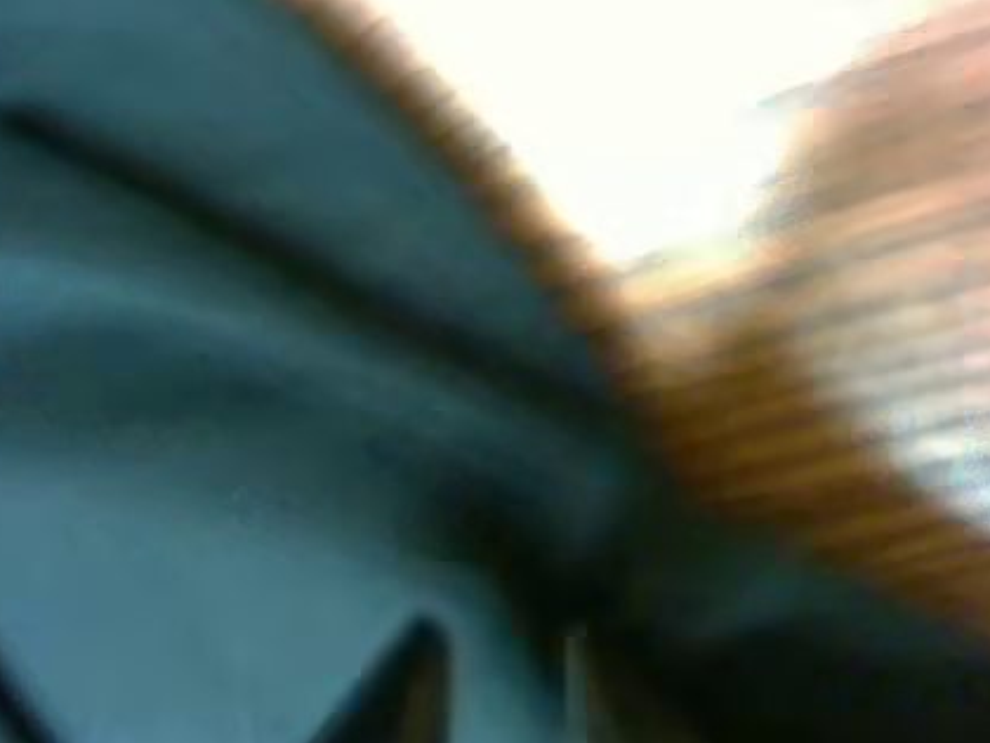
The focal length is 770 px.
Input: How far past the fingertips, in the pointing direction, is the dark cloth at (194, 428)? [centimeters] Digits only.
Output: 6.0
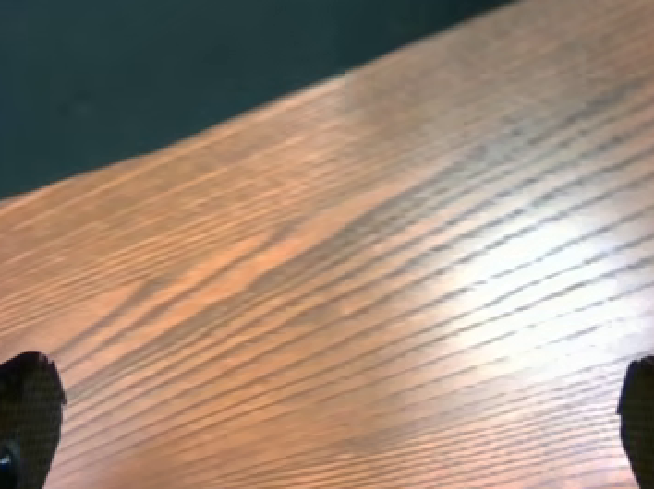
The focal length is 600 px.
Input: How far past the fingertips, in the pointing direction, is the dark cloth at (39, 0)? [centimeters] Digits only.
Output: 16.2
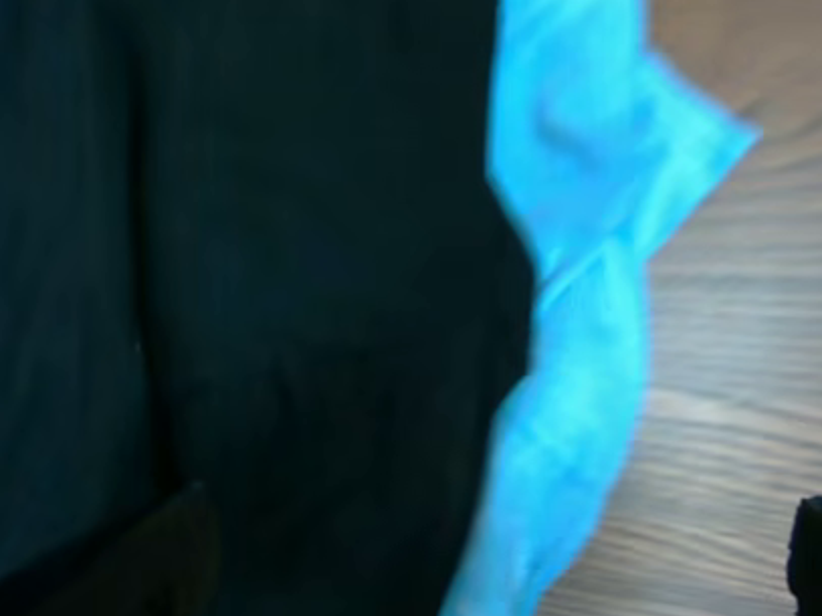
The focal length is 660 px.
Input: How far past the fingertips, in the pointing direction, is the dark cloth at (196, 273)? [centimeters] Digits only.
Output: 14.0
